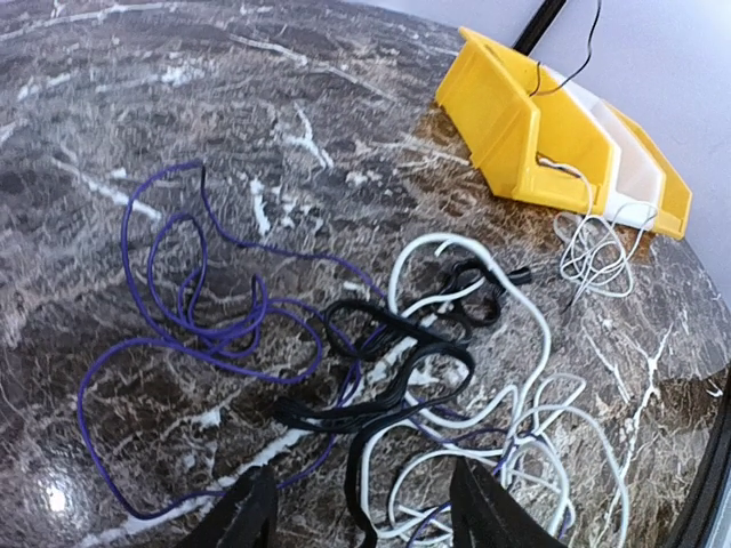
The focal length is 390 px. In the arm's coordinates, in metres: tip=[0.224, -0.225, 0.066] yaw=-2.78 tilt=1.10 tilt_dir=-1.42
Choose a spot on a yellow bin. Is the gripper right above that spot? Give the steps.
Yellow bin: pixel (508, 128)
Spot straight below the gripper: (310, 497)
Gap right in the image ≈ 0.121 m
Gap up in the image ≈ 0.235 m
Image right, in the arm's axes = (cos(yaw), sin(yaw)) = (cos(-2.78), sin(-2.78)) = (-0.935, -0.354)
Image up, in the arm's axes = (-sin(yaw), cos(yaw)) = (0.354, -0.935)
Move = gap right · image right + gap up · image up = 0.121 · (-0.935, -0.354) + 0.235 · (0.354, -0.935) = (-0.030, -0.263) m
Goal = tip + move = (0.224, -0.225) + (-0.030, -0.263) = (0.194, -0.488) m
Length of the move = √((-0.030)² + (-0.263)²) = 0.265 m
Lined up (within 0.02 m)? 0.265 ≥ 0.02, so no
